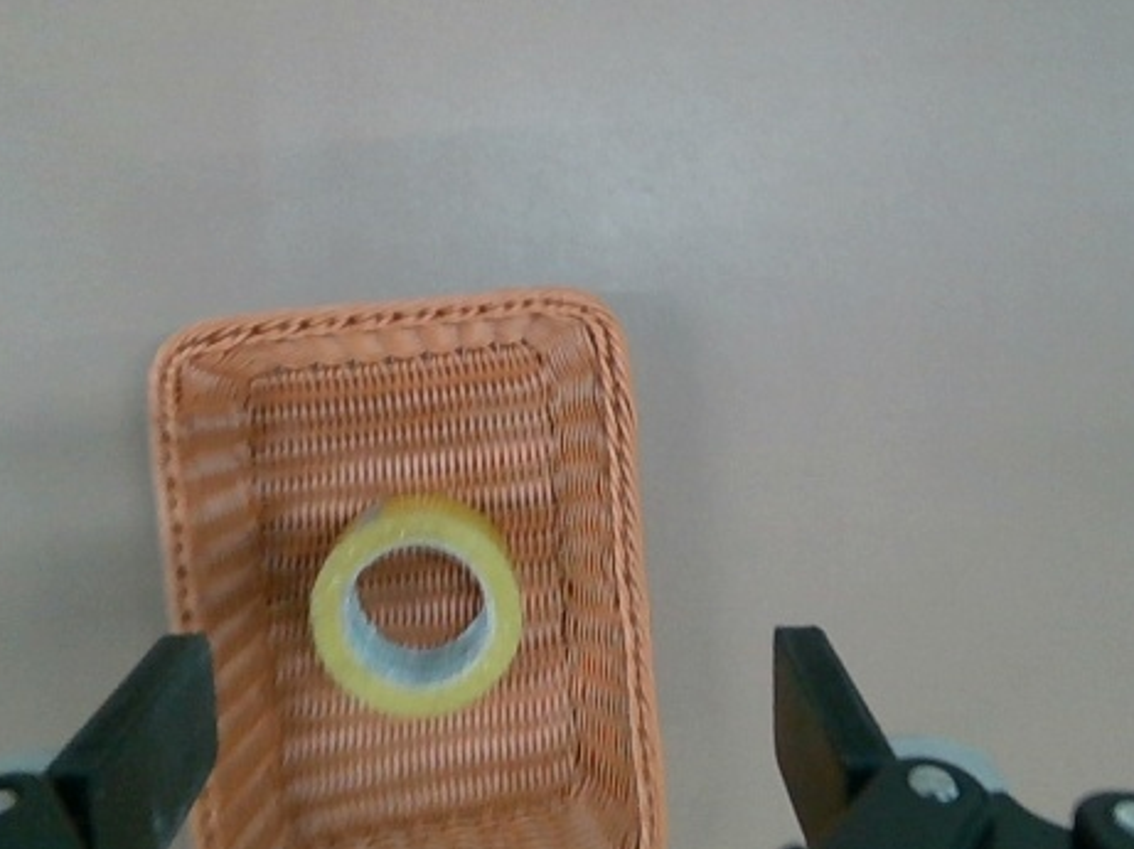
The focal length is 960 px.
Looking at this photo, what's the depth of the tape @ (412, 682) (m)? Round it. 0.52 metres
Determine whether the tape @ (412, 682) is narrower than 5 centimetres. No
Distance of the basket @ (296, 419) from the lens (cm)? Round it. 54 centimetres
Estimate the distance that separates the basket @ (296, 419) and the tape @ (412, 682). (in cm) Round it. 16 centimetres
